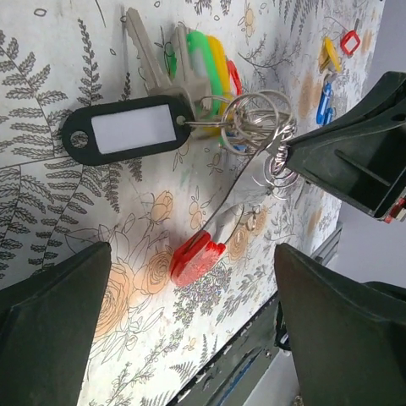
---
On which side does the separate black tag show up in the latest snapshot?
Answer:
left
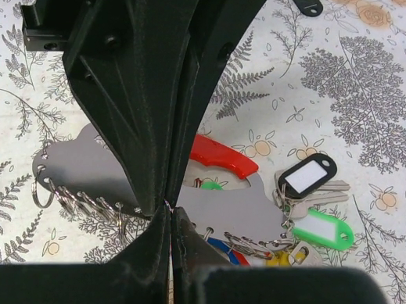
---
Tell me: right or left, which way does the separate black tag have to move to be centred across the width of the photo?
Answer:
left
